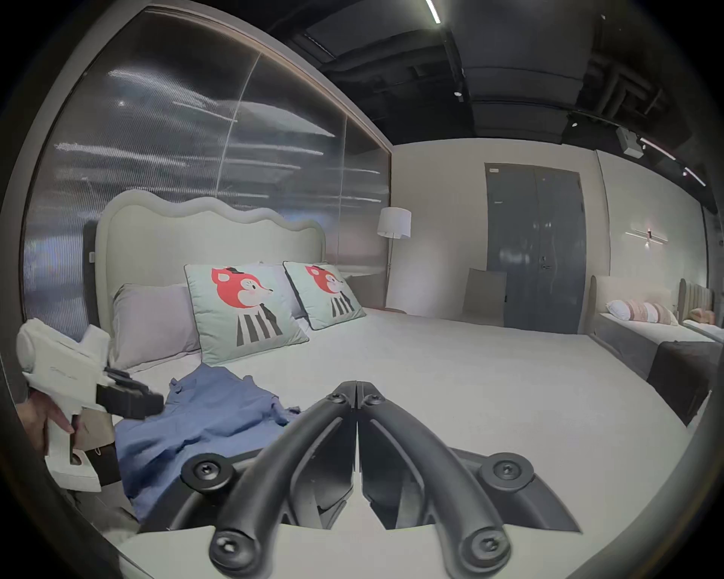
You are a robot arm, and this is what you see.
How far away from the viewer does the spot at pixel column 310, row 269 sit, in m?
1.138 m
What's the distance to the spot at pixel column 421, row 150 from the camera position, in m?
2.690 m
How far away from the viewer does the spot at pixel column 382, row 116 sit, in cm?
296.1 cm
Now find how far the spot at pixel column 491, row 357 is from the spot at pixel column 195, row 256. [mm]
1383 mm
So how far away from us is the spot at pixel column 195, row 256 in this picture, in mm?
842 mm
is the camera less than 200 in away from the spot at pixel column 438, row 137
Yes
